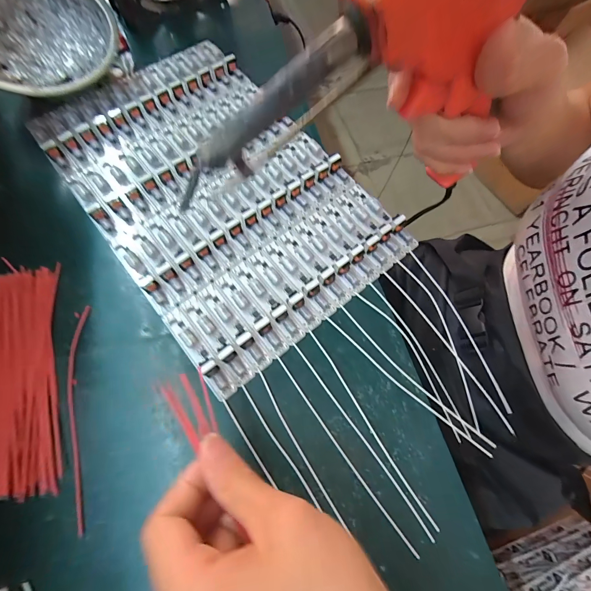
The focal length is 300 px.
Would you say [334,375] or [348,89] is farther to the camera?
[334,375]

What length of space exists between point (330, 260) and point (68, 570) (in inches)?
9.83

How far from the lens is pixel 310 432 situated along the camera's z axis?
197 mm

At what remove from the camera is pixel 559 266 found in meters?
0.22

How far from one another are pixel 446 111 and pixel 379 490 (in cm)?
22.8

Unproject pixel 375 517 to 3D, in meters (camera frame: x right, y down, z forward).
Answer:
(0.048, 0.134, 0.183)

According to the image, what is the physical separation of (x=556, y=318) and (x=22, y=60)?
1.644 feet

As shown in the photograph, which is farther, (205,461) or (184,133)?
(184,133)

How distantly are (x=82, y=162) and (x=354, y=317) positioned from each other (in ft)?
0.86

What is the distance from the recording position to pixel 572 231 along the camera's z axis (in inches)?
8.50

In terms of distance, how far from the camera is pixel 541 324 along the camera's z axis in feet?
0.78

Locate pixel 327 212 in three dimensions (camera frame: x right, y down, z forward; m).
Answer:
(0.026, -0.069, 0.255)

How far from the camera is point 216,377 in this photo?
0.20 m

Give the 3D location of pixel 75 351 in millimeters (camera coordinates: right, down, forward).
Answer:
(-153, 39, 208)

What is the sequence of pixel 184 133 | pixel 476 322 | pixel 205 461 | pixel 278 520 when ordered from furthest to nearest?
pixel 476 322, pixel 184 133, pixel 205 461, pixel 278 520

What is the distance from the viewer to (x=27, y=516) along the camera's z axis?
0.17m

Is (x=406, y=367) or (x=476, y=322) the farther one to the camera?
(x=476, y=322)

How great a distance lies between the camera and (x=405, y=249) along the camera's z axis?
0.815 ft

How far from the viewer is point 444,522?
0.18 metres

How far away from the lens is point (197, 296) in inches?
8.84

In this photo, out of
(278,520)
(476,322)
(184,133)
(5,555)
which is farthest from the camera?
(476,322)

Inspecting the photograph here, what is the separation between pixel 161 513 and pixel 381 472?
5.14 inches

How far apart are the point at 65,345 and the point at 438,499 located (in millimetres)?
266
